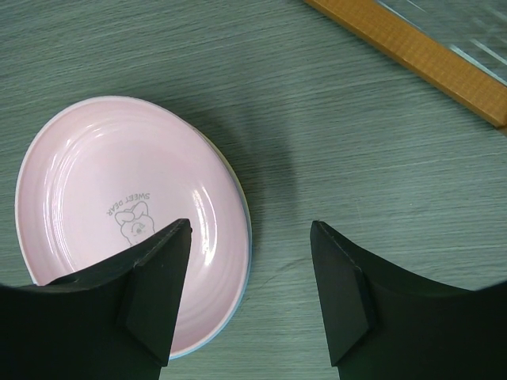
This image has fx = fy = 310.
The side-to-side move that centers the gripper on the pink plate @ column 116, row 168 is 105 mm left.
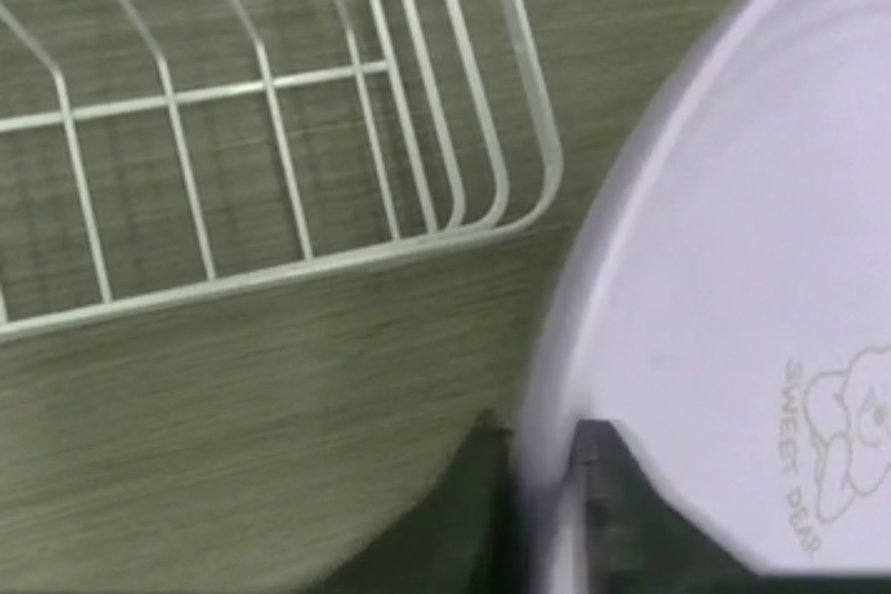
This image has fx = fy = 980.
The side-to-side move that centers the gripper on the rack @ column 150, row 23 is 137 mm left.
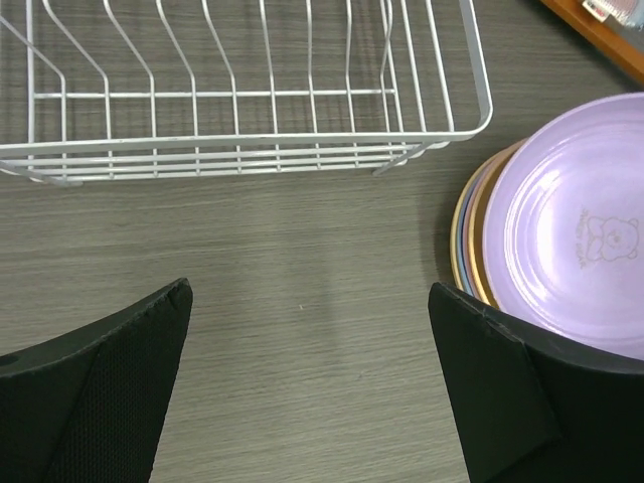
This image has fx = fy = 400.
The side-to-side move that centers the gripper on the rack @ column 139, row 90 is 139 mm left.
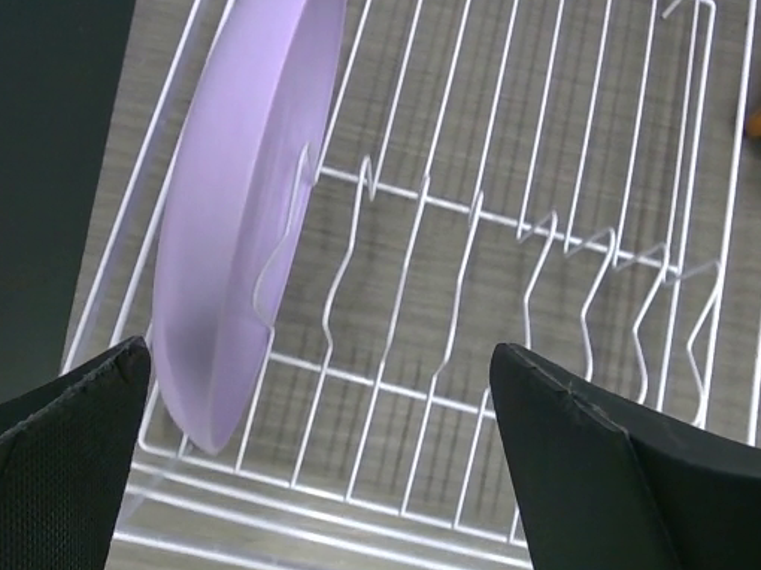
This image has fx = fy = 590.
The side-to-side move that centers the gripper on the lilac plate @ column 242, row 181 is 20 mm left.
